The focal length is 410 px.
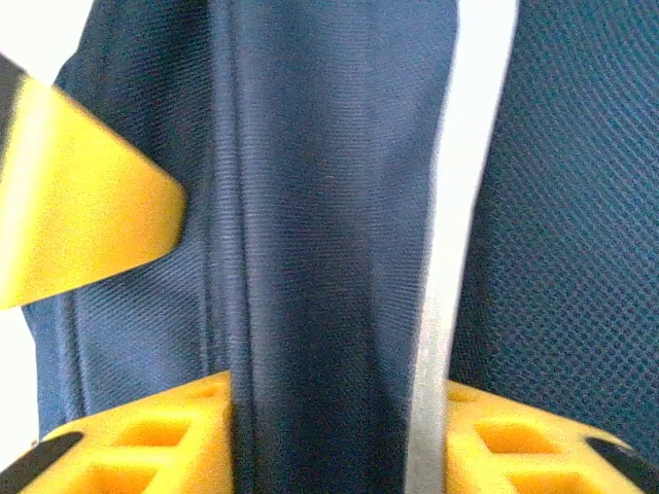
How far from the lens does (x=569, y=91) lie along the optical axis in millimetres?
105

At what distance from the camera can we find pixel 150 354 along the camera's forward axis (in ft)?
0.34

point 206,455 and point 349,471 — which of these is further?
point 349,471

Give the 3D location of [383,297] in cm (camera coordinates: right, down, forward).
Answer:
(1.2, 1.1, 8.7)

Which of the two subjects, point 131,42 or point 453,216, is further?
point 131,42

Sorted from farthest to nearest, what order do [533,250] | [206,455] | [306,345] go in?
[533,250] > [306,345] > [206,455]

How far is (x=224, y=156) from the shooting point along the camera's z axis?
7.5 centimetres

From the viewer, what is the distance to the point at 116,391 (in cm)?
10.6

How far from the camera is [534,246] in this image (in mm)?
102

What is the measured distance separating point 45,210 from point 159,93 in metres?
0.06

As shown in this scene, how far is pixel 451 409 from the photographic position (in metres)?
0.07

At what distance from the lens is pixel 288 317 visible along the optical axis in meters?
0.08

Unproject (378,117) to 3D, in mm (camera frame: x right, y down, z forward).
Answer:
(12, -30, 92)

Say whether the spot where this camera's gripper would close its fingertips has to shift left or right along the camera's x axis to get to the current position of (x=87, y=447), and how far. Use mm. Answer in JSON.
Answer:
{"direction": "left", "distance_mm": 38}

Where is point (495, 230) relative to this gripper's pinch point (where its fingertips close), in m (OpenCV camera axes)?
(0.043, -0.038, 0.012)

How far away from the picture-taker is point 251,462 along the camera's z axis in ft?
0.24

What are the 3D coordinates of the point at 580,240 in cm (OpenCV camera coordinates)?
(6.3, -0.2, 10.0)

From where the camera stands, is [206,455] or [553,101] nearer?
[206,455]

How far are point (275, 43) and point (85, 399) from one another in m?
0.10

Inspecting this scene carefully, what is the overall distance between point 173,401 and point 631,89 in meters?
0.13

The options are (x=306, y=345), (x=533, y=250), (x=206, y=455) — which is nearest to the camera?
(x=206, y=455)

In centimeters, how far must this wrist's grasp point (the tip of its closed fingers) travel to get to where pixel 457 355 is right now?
3.3

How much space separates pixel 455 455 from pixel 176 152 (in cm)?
9.5

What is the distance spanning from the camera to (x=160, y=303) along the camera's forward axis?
102 mm

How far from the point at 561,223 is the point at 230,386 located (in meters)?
0.09
